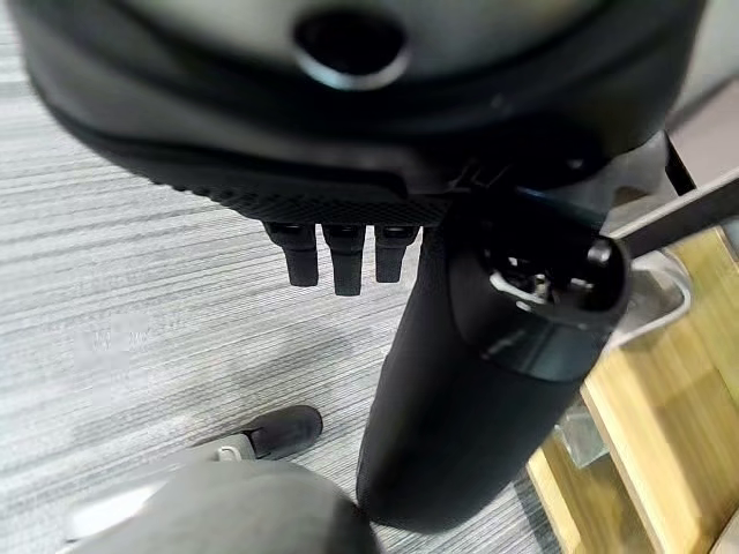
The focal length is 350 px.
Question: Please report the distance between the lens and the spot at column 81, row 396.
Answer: 18.5 inches

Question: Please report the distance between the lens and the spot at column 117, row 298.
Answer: 19.7 inches

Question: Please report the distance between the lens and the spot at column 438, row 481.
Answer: 2.5 inches

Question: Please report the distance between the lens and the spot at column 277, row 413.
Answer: 20.1 inches

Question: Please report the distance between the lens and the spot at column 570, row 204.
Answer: 2.4 inches

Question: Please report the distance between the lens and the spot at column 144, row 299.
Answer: 20.0 inches

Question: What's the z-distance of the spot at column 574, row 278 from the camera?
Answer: 2.2 inches

